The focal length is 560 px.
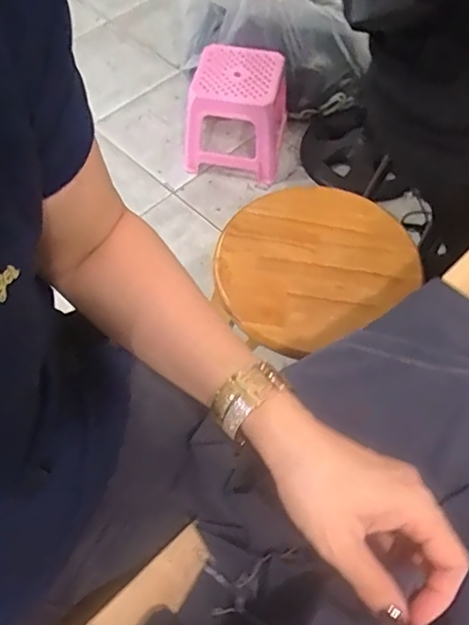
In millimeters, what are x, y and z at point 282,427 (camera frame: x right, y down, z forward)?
(27, 65, 316)

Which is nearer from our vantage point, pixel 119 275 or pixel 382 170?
pixel 119 275

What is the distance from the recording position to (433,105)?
0.82 meters

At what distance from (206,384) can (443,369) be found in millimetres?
233

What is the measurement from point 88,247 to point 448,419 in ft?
1.03

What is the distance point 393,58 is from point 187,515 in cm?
70.2

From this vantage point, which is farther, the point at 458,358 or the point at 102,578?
the point at 458,358

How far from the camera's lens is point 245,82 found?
1.50 m

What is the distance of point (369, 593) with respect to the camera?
0.970 ft

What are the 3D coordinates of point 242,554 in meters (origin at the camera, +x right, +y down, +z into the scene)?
(0.006, 0.171, 0.387)

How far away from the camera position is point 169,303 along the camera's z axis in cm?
35.6

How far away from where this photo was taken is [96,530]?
41.6 cm

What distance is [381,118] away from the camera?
3.010 ft

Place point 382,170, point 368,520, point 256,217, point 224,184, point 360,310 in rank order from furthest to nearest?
point 224,184
point 382,170
point 256,217
point 360,310
point 368,520

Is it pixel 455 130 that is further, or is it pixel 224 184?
pixel 224 184

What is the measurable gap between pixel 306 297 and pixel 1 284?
54.3 centimetres

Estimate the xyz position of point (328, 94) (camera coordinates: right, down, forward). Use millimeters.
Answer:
(284, -656, 1718)

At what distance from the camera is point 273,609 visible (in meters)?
0.36

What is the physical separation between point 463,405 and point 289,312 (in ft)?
1.02

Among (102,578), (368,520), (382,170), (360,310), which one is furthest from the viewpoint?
(382,170)

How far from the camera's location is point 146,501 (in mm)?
429

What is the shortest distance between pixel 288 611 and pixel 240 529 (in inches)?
2.46

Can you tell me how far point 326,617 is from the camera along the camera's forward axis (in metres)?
0.30
